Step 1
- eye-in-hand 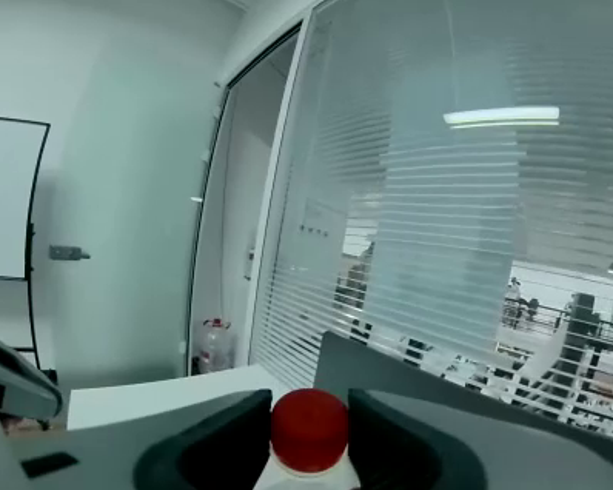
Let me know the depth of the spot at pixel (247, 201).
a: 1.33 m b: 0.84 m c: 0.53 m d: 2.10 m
d
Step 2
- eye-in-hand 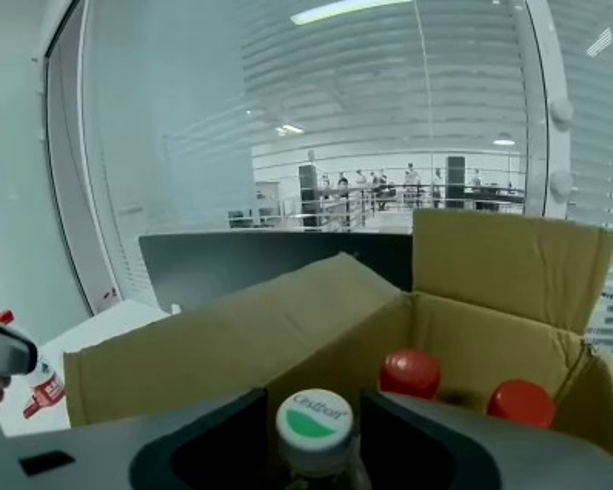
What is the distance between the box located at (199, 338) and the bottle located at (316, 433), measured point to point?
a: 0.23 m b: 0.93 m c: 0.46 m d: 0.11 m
d
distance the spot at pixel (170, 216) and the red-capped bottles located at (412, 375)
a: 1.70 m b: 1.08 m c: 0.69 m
c
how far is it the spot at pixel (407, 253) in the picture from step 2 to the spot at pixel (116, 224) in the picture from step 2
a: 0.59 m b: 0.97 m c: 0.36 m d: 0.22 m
b
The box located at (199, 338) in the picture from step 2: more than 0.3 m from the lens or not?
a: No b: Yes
a
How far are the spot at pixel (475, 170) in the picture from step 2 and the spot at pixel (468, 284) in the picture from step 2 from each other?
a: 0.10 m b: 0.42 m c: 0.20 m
c
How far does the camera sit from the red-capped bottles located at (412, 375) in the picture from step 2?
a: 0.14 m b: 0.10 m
b
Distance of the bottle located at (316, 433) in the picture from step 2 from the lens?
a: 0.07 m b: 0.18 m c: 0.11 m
a
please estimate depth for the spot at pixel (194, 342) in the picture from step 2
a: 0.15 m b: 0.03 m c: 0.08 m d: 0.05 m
a
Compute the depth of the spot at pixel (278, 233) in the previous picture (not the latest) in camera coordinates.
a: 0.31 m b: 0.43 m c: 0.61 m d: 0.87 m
d
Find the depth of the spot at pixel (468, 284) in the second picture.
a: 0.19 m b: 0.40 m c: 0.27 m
a
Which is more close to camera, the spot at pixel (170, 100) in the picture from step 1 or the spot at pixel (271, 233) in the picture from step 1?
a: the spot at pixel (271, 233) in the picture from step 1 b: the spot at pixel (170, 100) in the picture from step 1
a
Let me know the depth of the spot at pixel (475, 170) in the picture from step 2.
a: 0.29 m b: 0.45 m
a
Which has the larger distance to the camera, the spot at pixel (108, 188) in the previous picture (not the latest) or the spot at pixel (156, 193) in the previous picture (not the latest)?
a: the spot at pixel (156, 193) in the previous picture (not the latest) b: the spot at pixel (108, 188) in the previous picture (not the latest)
a
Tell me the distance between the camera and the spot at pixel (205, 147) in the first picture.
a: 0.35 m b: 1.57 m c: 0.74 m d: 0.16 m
b
